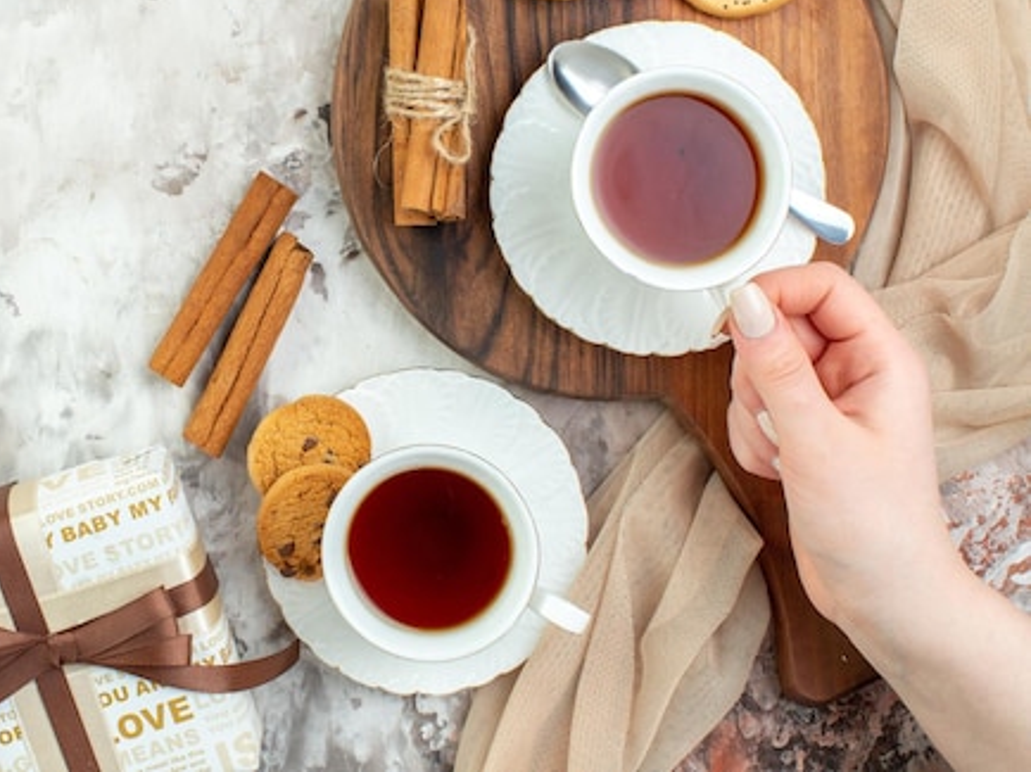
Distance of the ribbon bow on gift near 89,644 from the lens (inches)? Approximately 35.0 in.
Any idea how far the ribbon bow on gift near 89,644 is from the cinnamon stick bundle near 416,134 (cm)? Straight line: 25.5 cm.
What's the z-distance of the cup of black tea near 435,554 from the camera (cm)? Approximately 90.7 cm.
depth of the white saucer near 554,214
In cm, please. About 89.5 cm from the camera.
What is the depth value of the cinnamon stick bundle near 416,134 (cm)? The depth is 89.8 cm.
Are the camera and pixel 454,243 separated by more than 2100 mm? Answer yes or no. no
